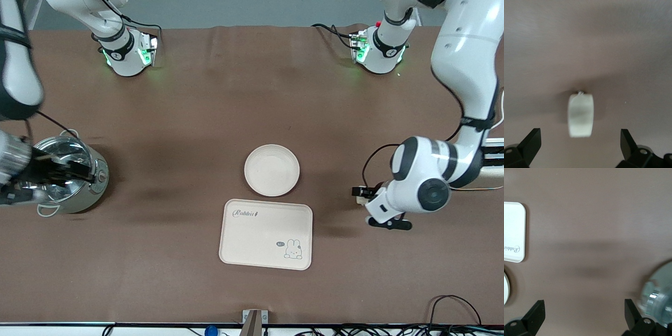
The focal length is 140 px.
Say the depth of point (550,231). Use mm. A rough figure will do.
481mm
Which of these is closer to the viewer: point (663,229) or point (616,301)?
point (663,229)
Estimate how far from the lens point (574,300) is. Use mm. A rough figure will do.
485mm
Could you estimate how far point (647,235) is from the camera (mm)? A rough figure will do.
386mm
From point (617,290), how far is point (647,235) (mm)? A rough figure will do.
192mm
how far away is point (617,199) from the camera in this shot
Use mm. A rough figure will do.
400mm
Can you tell how far point (617,290) is from the camera (mm)? A rough figure will do.
432mm
